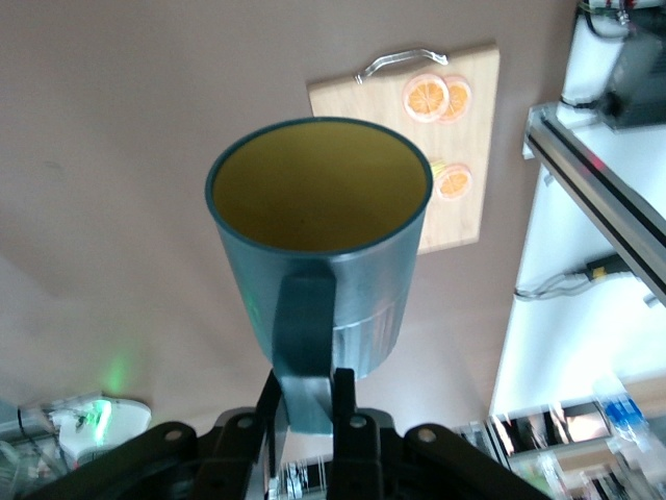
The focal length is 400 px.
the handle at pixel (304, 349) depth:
117 mm.
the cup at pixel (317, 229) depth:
209 mm.
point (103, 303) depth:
734 mm.
